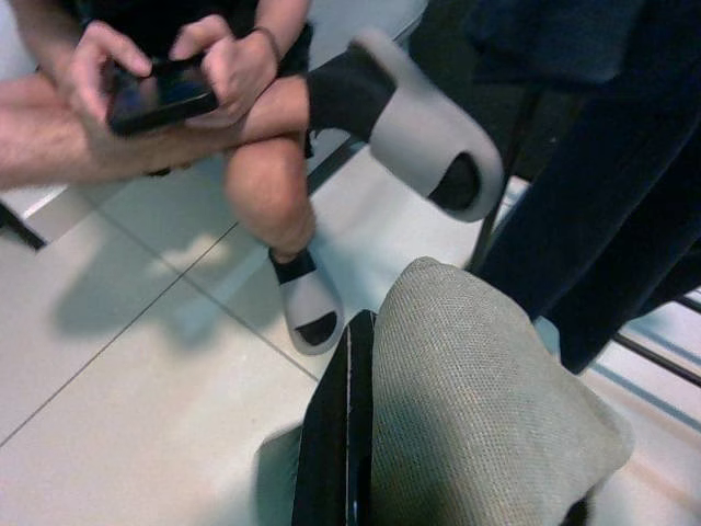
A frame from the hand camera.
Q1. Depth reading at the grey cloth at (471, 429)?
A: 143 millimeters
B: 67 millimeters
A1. B

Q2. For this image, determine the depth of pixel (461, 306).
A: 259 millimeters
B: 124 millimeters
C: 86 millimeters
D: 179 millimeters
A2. C

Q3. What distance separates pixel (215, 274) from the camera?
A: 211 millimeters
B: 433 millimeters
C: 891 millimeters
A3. C

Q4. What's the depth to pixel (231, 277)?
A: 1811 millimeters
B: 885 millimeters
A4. B

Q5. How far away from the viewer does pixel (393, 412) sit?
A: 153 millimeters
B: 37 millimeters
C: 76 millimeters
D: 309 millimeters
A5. C

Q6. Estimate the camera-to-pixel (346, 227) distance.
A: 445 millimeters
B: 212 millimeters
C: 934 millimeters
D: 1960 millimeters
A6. C

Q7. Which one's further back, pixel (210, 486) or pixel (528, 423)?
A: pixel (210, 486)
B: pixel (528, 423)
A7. A

